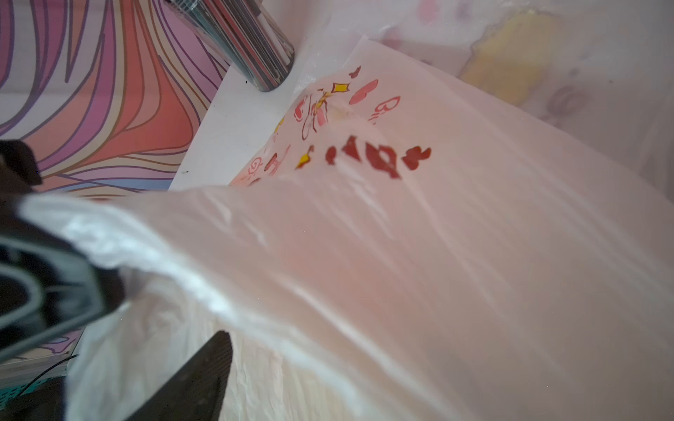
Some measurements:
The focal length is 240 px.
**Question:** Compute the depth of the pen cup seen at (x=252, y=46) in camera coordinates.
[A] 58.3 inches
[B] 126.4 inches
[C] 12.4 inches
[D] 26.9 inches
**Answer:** C

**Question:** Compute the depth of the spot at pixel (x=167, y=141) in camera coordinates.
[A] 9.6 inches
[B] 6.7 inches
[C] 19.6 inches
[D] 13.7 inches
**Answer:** C

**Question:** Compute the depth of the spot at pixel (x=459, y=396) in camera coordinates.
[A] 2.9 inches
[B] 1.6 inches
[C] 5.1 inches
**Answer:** A

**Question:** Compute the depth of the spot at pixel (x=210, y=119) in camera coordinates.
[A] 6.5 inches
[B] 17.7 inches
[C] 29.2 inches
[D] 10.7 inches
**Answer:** B

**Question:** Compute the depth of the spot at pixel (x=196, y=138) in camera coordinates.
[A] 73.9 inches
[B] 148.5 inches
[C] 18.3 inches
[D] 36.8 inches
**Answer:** C

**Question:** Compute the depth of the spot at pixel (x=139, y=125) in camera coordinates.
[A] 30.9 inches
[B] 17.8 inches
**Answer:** B

